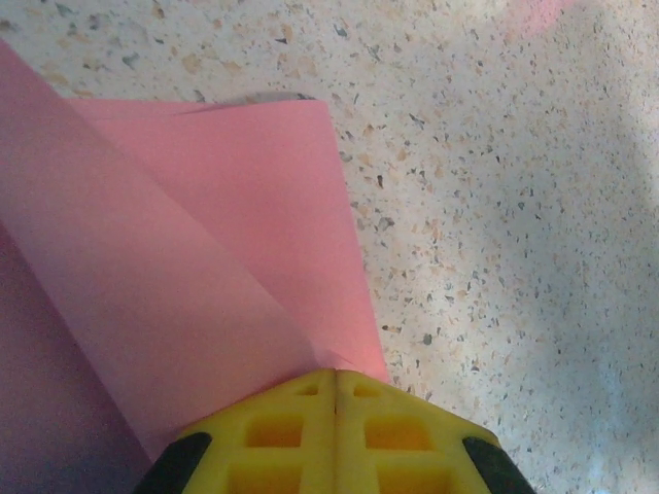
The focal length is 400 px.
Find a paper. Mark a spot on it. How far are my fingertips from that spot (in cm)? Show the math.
Where the fingertips would meet: pixel (334, 393), depth ≈ 9.3 cm
Paper: pixel (183, 232), depth ≈ 7.6 cm
Ahead = object depth - fingertip depth = 7.6 - 9.3 = -1.7 cm
Right of the fingertips ≈ -2.9 cm
Down from the fingertips ≈ -3.7 cm
Total distance = sqrt(ahead^2 + right^2 + down^2) = sqrt((-1.7)^2 + (-2.9)^2 + (-3.7)^2) = 5.0 cm
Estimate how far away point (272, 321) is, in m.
0.086
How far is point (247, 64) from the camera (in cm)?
9.2
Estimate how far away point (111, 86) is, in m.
0.076
